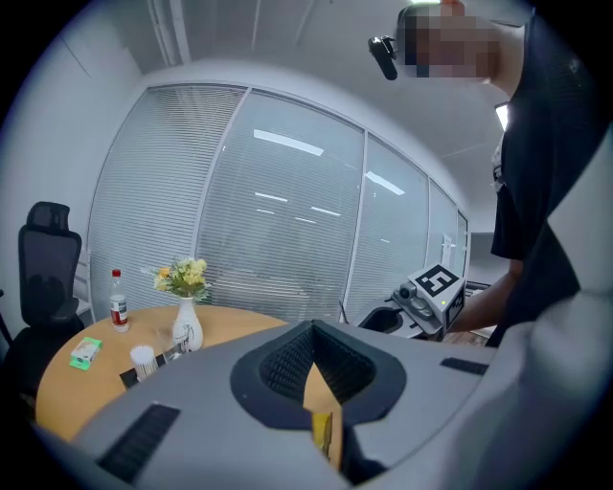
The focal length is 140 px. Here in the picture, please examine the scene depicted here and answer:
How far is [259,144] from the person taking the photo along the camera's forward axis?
2.857 feet

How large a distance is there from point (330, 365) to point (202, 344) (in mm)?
589

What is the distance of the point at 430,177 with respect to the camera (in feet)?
4.931

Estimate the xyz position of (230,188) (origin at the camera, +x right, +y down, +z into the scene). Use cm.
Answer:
(-49.9, -37.1, 83.2)

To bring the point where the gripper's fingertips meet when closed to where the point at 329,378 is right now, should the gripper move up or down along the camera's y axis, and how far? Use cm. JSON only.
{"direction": "down", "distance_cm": 3.6}

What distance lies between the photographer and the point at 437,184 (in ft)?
5.139

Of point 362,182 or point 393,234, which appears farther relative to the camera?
point 393,234

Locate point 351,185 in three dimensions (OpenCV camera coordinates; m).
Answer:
(0.349, -0.487, 1.089)

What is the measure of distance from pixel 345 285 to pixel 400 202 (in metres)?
1.009

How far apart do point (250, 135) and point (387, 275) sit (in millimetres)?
1612

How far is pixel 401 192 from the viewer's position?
50.77 inches

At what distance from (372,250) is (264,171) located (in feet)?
3.366

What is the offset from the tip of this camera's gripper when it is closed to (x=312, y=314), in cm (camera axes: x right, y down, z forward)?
(2.9, 46.0, 90.1)

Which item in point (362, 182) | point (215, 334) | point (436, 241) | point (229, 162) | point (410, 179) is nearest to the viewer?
point (215, 334)

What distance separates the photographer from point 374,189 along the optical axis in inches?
45.89

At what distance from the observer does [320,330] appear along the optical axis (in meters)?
0.095

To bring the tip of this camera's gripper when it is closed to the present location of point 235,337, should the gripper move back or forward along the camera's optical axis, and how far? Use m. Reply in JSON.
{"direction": "forward", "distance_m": 0.401}

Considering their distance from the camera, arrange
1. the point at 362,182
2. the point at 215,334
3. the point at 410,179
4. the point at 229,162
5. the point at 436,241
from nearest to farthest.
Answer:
the point at 215,334 < the point at 229,162 < the point at 362,182 < the point at 410,179 < the point at 436,241

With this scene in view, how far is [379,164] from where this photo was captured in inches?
47.00

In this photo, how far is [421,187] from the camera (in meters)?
1.427

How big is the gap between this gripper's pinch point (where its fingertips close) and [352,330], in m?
0.031

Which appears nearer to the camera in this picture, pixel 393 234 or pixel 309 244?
pixel 309 244

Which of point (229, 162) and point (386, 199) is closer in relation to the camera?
point (229, 162)

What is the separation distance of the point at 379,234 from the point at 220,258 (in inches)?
48.80

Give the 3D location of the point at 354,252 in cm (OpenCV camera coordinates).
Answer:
(36.9, 5.3, 110.1)

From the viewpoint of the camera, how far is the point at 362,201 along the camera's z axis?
1.121 meters

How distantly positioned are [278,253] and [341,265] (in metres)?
0.481
